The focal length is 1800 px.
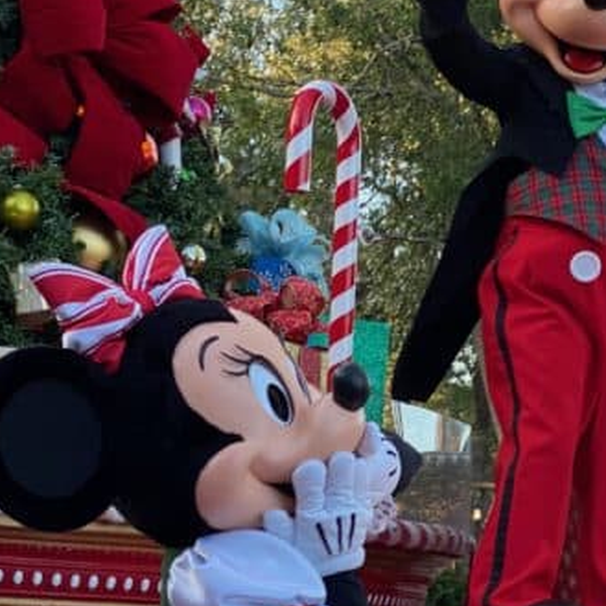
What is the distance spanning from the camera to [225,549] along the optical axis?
2.42 metres

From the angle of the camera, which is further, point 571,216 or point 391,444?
point 571,216

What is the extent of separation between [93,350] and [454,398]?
10.7 metres

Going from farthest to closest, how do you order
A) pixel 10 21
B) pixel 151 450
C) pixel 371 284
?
pixel 371 284 → pixel 10 21 → pixel 151 450

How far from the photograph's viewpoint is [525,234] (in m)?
3.51

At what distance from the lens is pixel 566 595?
3.57 metres

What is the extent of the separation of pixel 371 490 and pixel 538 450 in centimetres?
92

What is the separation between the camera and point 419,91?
11785 mm

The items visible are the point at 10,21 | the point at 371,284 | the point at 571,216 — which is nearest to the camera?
the point at 571,216

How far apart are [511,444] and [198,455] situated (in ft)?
3.44

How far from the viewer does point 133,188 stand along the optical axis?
180 inches

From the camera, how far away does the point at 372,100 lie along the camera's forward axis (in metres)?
12.2

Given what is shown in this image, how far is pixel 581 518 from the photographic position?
3.53 metres

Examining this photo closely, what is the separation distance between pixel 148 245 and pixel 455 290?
1057 millimetres

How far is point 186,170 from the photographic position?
4.77 m

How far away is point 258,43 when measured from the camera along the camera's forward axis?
46.2 ft

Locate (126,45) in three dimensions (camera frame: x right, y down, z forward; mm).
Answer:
(-437, -639, 4491)

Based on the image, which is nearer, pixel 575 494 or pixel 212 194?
pixel 575 494

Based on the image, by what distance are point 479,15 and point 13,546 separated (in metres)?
7.73

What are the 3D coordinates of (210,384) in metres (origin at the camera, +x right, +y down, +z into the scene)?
(-0.13, 0.11, 2.55)

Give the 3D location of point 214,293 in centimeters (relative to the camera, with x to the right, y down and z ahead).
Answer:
(-23, -2, 477)

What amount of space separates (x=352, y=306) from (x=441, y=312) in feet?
2.07

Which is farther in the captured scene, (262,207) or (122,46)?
(262,207)
